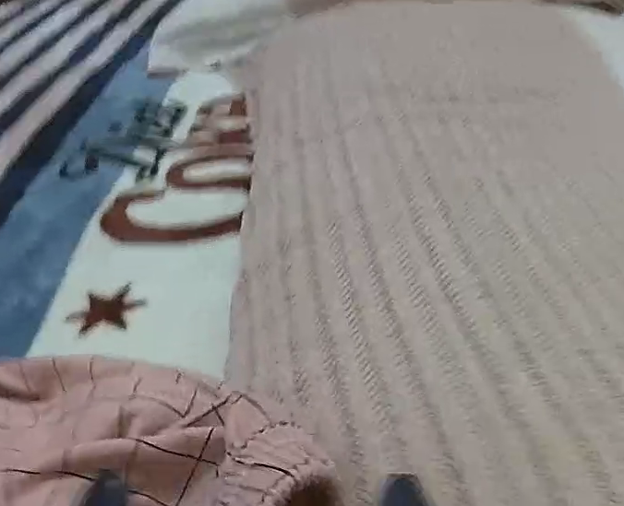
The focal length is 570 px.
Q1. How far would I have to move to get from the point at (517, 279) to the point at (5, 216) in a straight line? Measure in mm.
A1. 315 millimetres

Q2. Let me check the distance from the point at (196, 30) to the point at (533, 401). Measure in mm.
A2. 512 millimetres

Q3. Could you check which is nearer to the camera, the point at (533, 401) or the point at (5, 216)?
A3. The point at (533, 401)

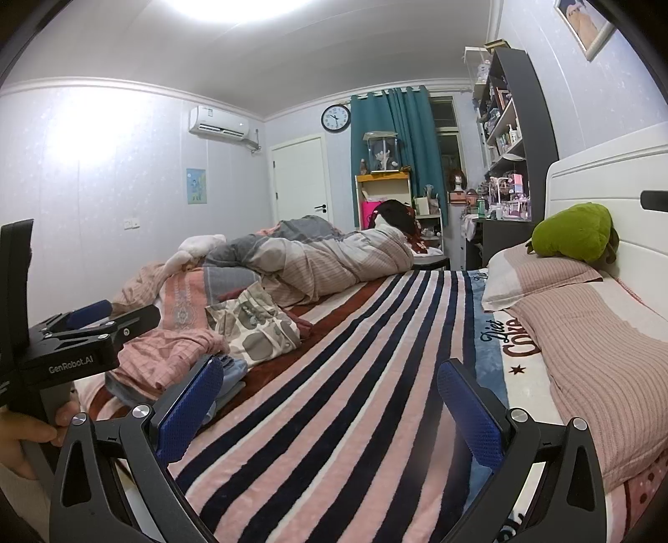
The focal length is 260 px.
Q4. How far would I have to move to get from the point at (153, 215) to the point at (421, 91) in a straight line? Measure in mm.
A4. 3304 millimetres

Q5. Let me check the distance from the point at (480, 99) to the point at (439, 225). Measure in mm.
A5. 1520 millimetres

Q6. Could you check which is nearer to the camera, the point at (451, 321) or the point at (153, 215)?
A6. The point at (451, 321)

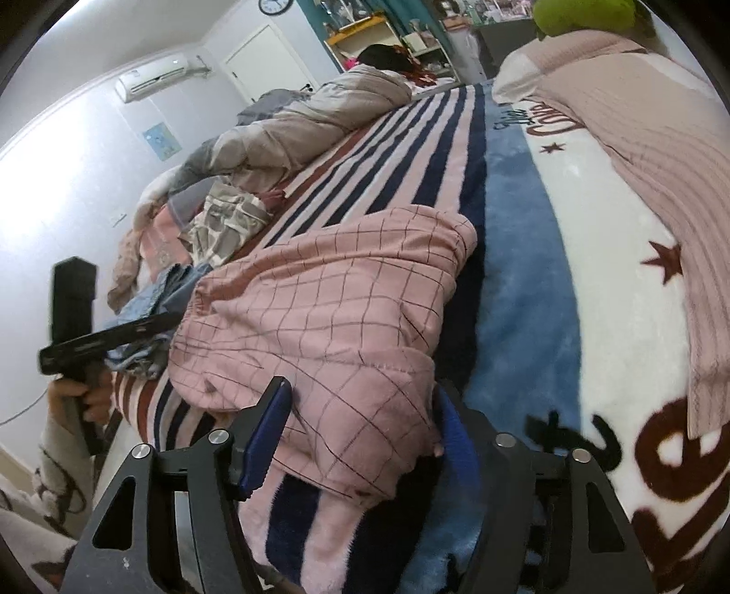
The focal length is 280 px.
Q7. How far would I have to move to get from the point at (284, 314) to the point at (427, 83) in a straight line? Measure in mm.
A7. 2047 millimetres

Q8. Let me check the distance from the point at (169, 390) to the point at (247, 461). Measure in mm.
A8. 325 millimetres

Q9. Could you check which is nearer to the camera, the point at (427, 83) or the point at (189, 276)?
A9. The point at (189, 276)

